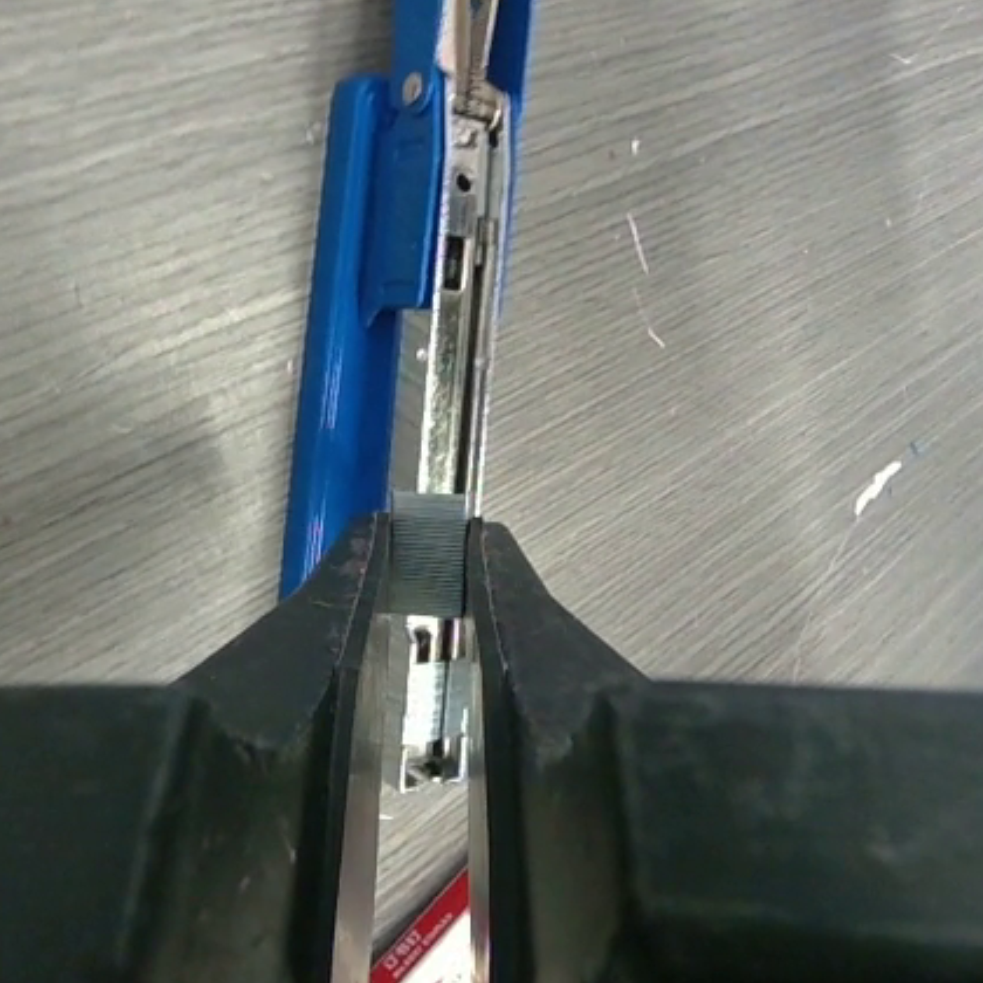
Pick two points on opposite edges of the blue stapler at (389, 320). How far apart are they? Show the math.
Real span ≈ 3.8 cm
Opposite edges: (309, 313), (493, 329)
Span in the image = √((493 − 309)² + (329 − 313)²) = 185 px
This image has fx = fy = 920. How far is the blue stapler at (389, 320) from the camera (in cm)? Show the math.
Distance from the camera = focal length × real span / span in the image = 920 × 3.8 / 185 = 18.9 cm
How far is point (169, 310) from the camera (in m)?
0.17
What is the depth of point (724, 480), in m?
0.28
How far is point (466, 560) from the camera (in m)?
0.13
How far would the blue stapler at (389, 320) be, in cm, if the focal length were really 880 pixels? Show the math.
Distance from the camera = focal length × real span / span in the image = 880 × 3.8 / 185 = 18.1 cm
